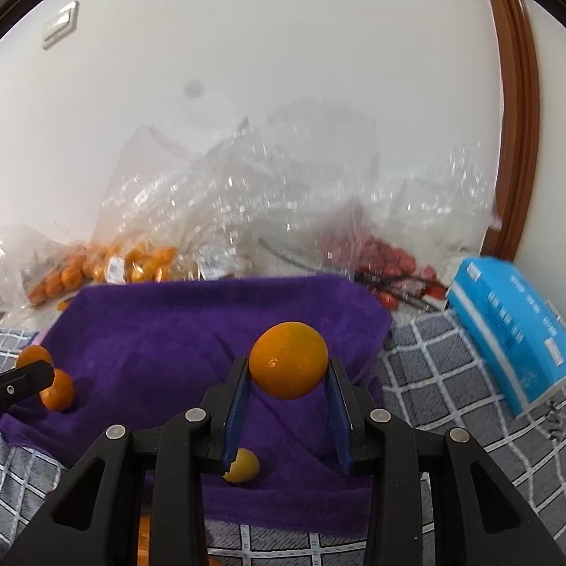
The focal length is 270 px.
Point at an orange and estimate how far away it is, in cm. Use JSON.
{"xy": [288, 358], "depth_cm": 10.2}
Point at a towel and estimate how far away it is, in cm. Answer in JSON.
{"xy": [143, 350], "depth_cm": 23.8}
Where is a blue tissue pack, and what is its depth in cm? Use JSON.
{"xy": [490, 289], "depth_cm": 19.1}
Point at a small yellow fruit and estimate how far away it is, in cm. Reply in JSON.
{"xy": [245, 466], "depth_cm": 13.7}
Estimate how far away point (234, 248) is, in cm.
28.8
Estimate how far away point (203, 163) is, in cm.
31.1
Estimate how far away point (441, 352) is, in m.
0.213
